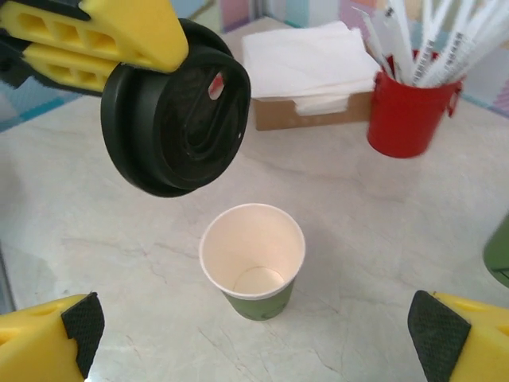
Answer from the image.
(1) A mislabeled point sits on the red cup located at column 409, row 111 although it was supposed to mark the paper cup located at column 252, row 259. Is the mistake an offset to the left or right?
Solution: right
(2) If the red cup located at column 409, row 111 were pushed sideways until it fit snugly against the paper cup located at column 252, row 259, which way would it travel in the photo, left or right?
Solution: left
